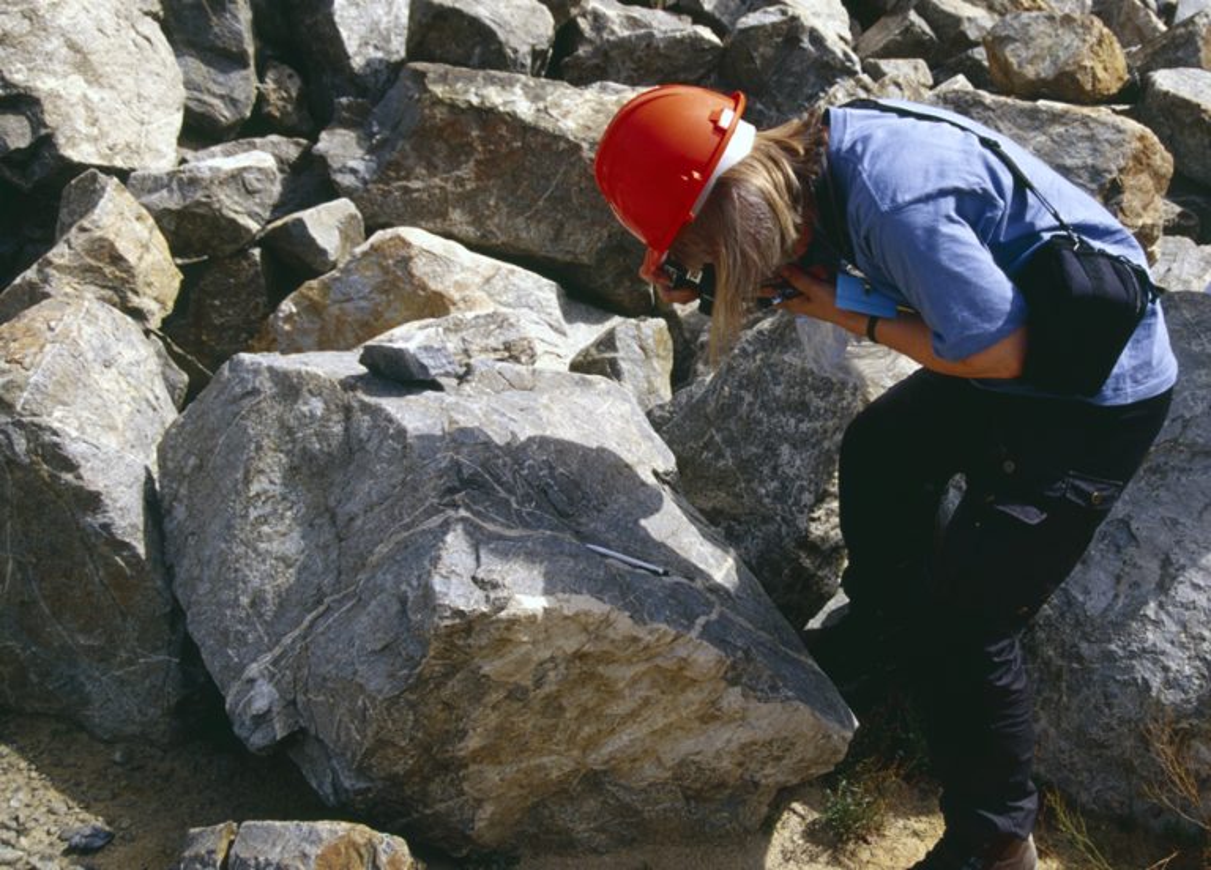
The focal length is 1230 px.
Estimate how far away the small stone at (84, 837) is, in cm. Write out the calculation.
Edges: (64, 846), (115, 834)
Real span ≈ 16.0 cm
Span in the image = √((115 - 64)² + (846 - 834)²) = 52 px
Depth = focal length · real span / span in the image = 1230 · 16.0 / 52 = 378.5 cm
